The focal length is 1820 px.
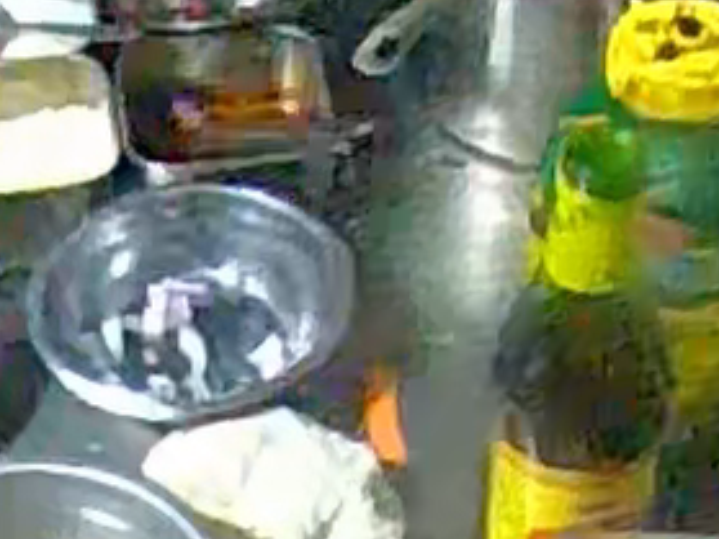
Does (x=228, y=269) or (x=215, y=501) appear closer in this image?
(x=215, y=501)

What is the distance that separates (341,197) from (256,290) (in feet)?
0.215

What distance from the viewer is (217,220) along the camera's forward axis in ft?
2.937

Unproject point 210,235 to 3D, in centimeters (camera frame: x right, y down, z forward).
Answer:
(-7.4, -1.7, 89.6)

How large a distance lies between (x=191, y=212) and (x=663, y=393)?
263 mm

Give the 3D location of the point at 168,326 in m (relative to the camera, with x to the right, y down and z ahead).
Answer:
(-0.094, 0.028, 0.898)

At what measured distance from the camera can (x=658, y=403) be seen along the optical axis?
0.757 m

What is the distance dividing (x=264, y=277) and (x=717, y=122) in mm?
299

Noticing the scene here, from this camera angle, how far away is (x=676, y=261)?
69.7cm

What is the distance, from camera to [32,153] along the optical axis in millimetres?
1014

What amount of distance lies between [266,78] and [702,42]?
442 mm

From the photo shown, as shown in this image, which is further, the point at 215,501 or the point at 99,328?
the point at 99,328

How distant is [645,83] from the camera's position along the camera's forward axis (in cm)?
66.3

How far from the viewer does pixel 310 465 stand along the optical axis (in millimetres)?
790

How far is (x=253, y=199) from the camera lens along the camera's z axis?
0.901 meters

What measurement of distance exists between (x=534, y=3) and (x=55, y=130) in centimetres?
27.4

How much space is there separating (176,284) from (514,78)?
0.211 metres

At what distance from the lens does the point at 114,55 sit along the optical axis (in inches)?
39.06

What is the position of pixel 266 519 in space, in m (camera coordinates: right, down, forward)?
(-0.040, 0.108, 0.788)

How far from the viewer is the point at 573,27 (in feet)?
3.054
